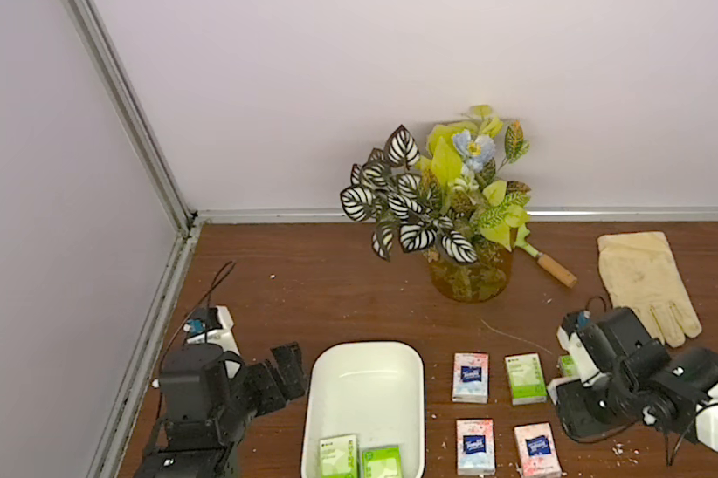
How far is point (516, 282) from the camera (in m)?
1.13
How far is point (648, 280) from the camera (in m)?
1.13
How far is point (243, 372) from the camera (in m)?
0.74
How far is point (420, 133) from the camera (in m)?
1.04
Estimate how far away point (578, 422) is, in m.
0.75
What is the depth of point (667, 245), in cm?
117.6
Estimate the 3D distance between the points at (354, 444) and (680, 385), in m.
0.50
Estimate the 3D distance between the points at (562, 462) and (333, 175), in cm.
53.4
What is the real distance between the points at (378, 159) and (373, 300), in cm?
27.5
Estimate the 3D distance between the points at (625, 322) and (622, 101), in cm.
55.7
